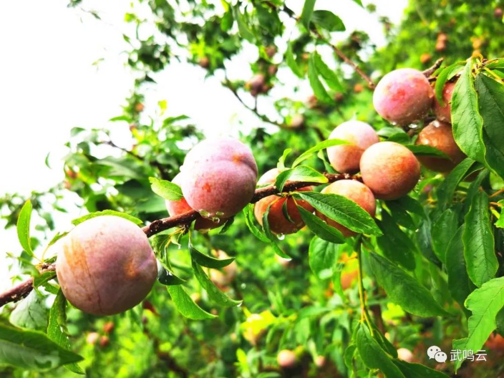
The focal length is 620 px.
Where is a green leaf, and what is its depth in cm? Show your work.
Pixel: (467, 117)
Edge pixels: (467, 61), (473, 159)
Size in the image = √((473 - 467)² + (159 - 61)²) = 98 px
True size ≈ 5.5 cm
Distance = focal length · true size / size in the image = 620 · 5.5 / 98 = 34.8 cm
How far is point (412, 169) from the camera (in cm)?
38.9
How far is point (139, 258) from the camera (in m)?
0.30
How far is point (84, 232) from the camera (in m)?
0.30
